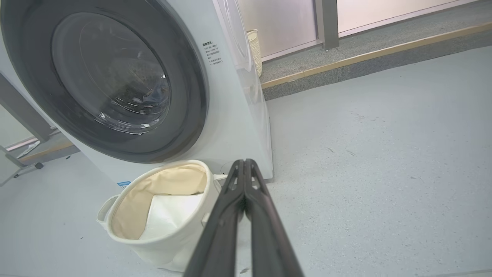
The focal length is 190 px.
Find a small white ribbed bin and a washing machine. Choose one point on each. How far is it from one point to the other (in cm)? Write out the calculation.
Small white ribbed bin: at (152, 217), depth ~ 59.1 cm
Washing machine: at (133, 70), depth ~ 49.1 cm
Offset across the image ~ 42.8 cm
Depth offset = 59.1 - 49.1 = 10.0 cm
Straight-line distance = sqrt(offset across the image**2 + depth offset**2) = sqrt(42.8**2 + 10.0**2) = 44.0 cm
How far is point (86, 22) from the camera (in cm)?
40.0
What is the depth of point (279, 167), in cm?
72.1
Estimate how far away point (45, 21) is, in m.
0.381
